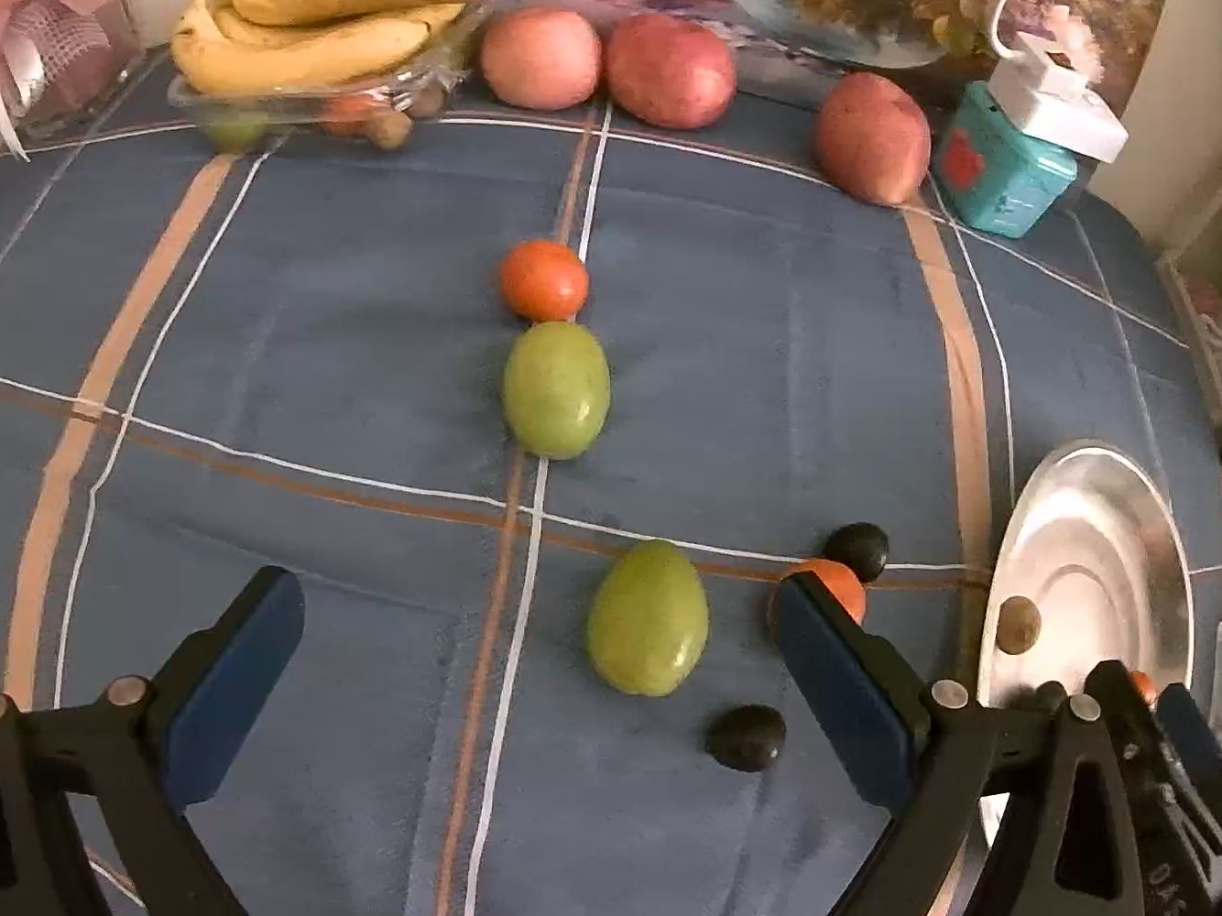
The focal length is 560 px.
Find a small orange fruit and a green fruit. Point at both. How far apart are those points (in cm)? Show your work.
Small orange fruit: at (544, 279), depth ≈ 22.4 cm
Green fruit: at (647, 618), depth ≈ 16.3 cm
Offset across the image ≈ 12.1 cm
Depth offset = 22.4 - 16.3 = 6.1 cm
Distance = √(offset across the image² + depth offset²) = √(12.1² + 6.1²) = 13.6 cm
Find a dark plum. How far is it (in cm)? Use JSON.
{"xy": [746, 737], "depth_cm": 15.5}
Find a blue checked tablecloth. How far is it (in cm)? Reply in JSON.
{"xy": [303, 348], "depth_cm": 23.8}
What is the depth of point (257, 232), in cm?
27.1
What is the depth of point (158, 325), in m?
0.25
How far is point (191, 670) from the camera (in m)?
0.07
